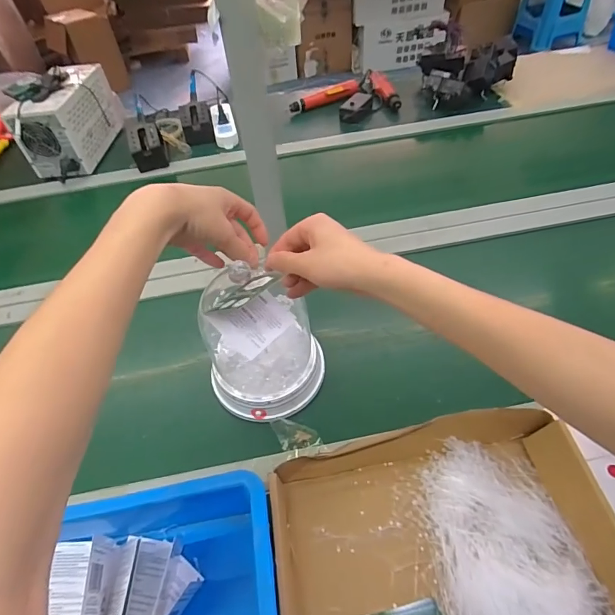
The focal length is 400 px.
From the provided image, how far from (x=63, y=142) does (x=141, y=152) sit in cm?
15.8

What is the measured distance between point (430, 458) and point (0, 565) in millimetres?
391

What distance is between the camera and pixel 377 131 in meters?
0.940

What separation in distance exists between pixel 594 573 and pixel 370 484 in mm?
211

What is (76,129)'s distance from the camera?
869 millimetres

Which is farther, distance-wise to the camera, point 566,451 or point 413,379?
point 413,379

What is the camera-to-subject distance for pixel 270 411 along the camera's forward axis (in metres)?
0.513

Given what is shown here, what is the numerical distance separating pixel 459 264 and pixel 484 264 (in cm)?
11.9

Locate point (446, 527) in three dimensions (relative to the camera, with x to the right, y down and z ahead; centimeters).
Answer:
(13.7, 21.6, 39.6)

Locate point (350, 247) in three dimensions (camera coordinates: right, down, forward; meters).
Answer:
(0.039, -0.054, 0.367)

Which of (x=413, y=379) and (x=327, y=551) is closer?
(x=327, y=551)

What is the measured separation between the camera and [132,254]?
0.879 ft

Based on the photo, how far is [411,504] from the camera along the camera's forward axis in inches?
16.67

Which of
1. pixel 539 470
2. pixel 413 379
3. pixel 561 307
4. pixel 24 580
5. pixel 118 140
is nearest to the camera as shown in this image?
pixel 24 580

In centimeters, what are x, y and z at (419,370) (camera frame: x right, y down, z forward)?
(15.8, 8.9, 56.7)

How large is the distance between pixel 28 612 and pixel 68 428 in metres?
0.075

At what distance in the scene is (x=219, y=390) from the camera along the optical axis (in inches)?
20.58

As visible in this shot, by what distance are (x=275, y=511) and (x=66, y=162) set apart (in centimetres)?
87.4

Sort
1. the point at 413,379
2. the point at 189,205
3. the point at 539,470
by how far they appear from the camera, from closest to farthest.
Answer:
the point at 189,205
the point at 539,470
the point at 413,379

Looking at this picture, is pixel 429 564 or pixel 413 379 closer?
pixel 429 564

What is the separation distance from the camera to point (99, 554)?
389 millimetres

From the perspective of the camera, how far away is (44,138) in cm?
85.0

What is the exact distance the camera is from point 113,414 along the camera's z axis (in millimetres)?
563
